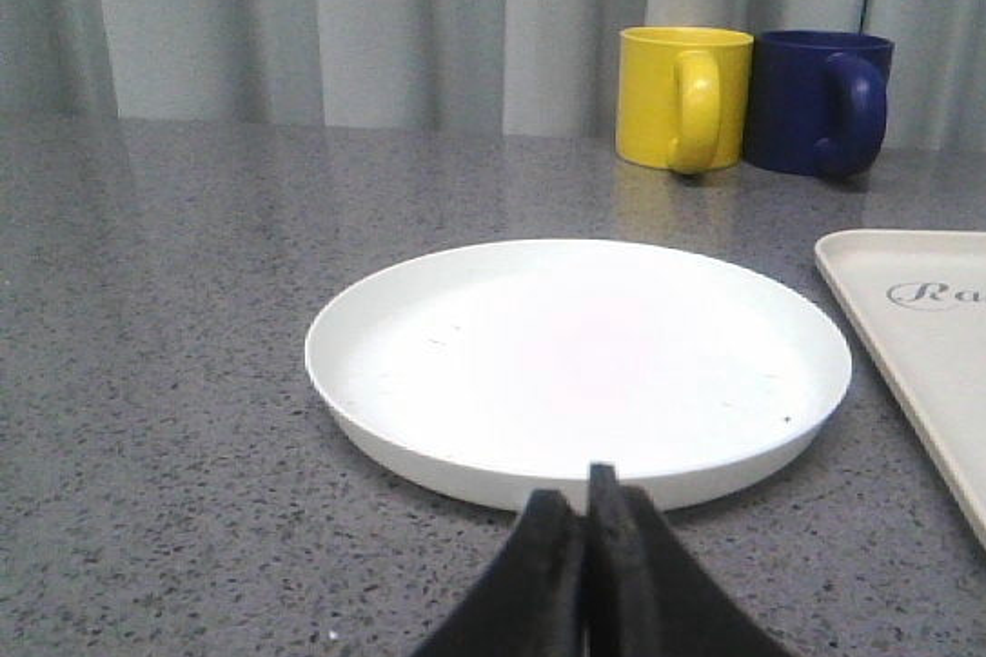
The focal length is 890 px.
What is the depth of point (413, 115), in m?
0.681
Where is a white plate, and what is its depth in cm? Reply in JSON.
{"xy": [580, 363], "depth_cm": 32.9}
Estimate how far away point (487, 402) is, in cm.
30.0
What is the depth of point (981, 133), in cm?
66.6
